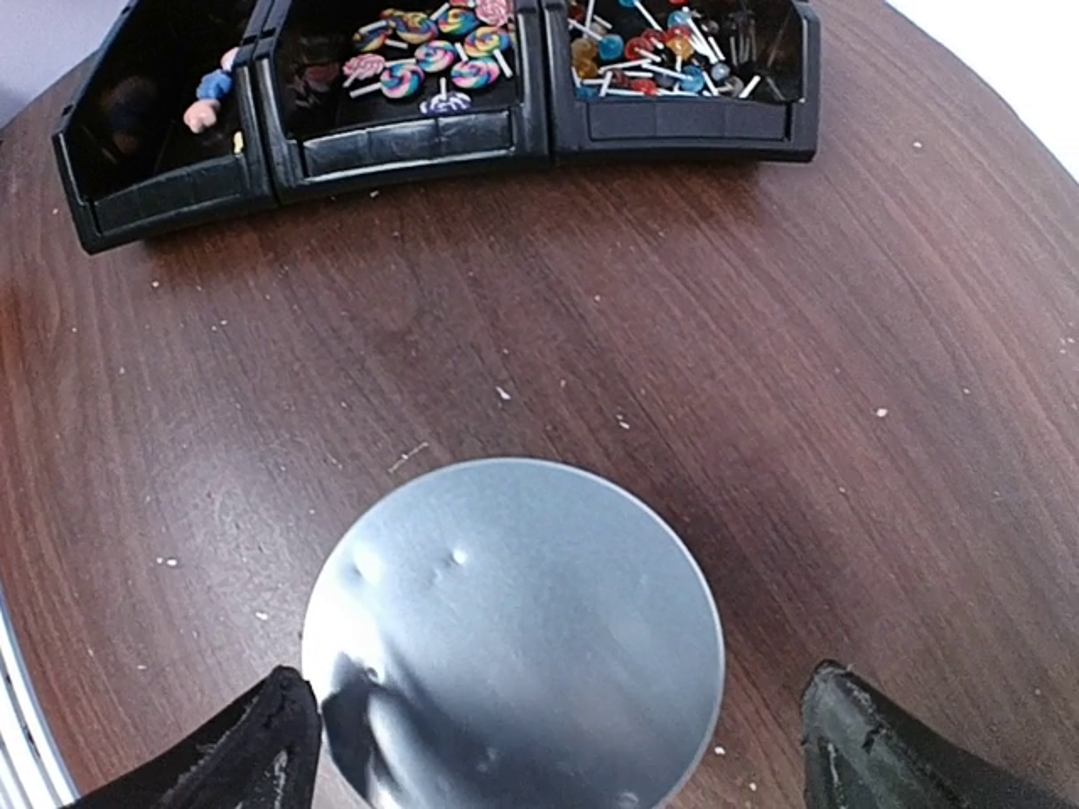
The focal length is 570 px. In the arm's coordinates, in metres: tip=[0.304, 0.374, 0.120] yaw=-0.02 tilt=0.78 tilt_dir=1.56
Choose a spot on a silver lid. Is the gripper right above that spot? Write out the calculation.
Silver lid: at (515, 639)
Where the gripper would land: (557, 704)
Error right in the image ≈ -0.008 m
Error up in the image ≈ 0.012 m
Image right, in the arm's axes = (cos(yaw), sin(yaw)) = (cos(-0.02), sin(-0.02)) = (1.000, -0.020)
Image up, in the arm's axes = (-sin(yaw), cos(yaw)) = (0.020, 1.000)
Move = error right × image right + error up × image up = -0.008 × (1.000, -0.020) + 0.012 × (0.020, 1.000) = (-0.008, 0.012) m
New position = tip + move = (0.304, 0.374) + (-0.008, 0.012) = (0.296, 0.386) m
Distance to move = √((-0.008)² + 0.012²) = 0.014 m
Lined up (within 0.02 m)? 0.014 < 0.02, so yes
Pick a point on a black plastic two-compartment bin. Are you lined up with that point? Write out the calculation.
Black plastic two-compartment bin: at (128, 159)
Where the gripper would land: (557, 704)
Error right in the image ≈ -0.232 m
Error up in the image ≈ 0.228 m
Image right, in the arm's axes = (cos(yaw), sin(yaw)) = (cos(-0.02), sin(-0.02)) = (1.000, -0.020)
Image up, in the arm's axes = (-sin(yaw), cos(yaw)) = (0.020, 1.000)
Move = error right × image right + error up × image up = -0.232 × (1.000, -0.020) + 0.228 × (0.020, 1.000) = (-0.227, 0.233) m
New position = tip + move = (0.304, 0.374) + (-0.227, 0.233) = (0.077, 0.607) m
Distance to move = √((-0.227)² + 0.233²) = 0.325 m
Lined up (within 0.02 m)? 0.325 ≥ 0.02, so no
